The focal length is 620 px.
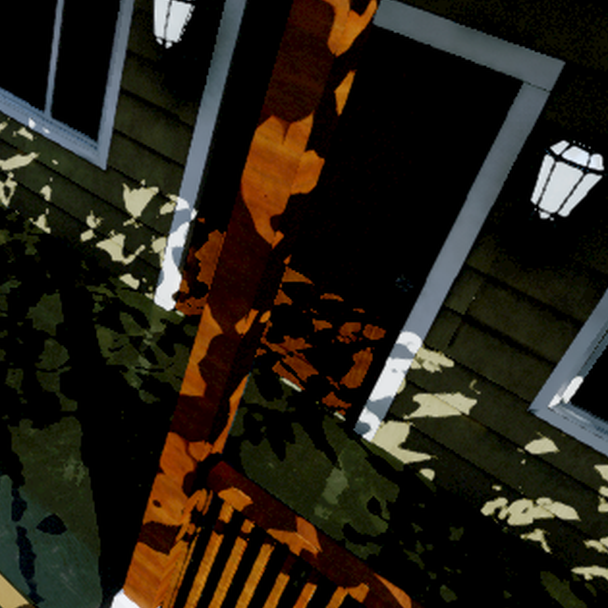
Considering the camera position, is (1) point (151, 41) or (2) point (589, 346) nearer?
(2) point (589, 346)

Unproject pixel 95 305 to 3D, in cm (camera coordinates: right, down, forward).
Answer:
(-137, 1, 396)

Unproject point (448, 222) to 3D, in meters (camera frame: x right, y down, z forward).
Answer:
(0.73, -0.41, 3.18)

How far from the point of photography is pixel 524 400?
323 cm

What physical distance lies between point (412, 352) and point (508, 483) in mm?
868

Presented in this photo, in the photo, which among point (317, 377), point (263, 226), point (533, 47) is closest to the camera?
point (263, 226)

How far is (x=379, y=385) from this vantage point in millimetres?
3578

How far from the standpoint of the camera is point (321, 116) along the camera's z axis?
4.40 ft

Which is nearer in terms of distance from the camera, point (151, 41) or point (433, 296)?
point (433, 296)

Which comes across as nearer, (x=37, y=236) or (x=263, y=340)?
(x=263, y=340)

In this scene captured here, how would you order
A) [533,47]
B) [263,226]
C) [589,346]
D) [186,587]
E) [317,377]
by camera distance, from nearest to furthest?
1. [263,226]
2. [186,587]
3. [533,47]
4. [589,346]
5. [317,377]

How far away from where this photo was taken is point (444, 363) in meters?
3.37

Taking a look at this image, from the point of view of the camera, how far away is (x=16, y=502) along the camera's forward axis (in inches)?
102

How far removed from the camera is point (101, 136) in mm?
4037

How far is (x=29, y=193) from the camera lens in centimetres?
454

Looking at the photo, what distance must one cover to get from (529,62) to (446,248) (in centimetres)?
91

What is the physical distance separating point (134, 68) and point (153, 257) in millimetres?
1199

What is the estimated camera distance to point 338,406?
3845mm

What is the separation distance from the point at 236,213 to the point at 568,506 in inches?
105

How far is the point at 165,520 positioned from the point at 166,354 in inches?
74.9

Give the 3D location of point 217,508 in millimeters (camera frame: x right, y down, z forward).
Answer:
(-419, 973, 2921)

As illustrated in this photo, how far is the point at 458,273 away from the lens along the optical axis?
3.19 m

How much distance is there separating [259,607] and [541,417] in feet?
5.47
